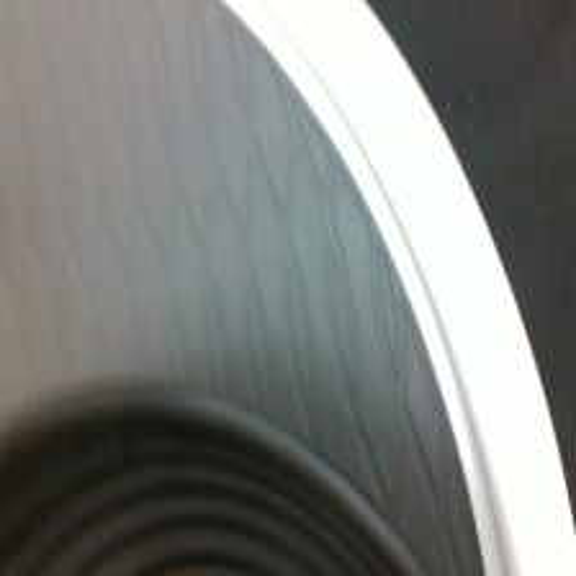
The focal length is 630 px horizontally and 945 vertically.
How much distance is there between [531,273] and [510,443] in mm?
186

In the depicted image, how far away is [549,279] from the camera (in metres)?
0.294

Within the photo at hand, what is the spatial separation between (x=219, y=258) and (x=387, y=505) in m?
0.051

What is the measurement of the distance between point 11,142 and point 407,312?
10.0cm

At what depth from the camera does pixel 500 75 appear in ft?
0.991

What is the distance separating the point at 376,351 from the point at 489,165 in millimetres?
191

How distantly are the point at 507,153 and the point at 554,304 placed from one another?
2.03 inches

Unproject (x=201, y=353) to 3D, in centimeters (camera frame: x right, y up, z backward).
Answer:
(-2.1, -1.0, -14.2)

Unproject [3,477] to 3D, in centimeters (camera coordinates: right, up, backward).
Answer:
(-5.0, -2.1, -10.8)

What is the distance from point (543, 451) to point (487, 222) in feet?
0.610

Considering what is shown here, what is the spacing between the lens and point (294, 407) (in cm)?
13.6

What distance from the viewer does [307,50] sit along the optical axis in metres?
0.137

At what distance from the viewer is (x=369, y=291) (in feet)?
0.435

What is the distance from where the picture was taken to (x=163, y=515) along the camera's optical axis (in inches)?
4.87

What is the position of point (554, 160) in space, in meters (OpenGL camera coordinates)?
(0.119, 0.040, -0.296)

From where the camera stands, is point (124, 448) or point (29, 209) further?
point (29, 209)

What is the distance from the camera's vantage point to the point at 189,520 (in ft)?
0.407

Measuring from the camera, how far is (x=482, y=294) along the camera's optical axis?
128 mm

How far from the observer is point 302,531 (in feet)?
0.384
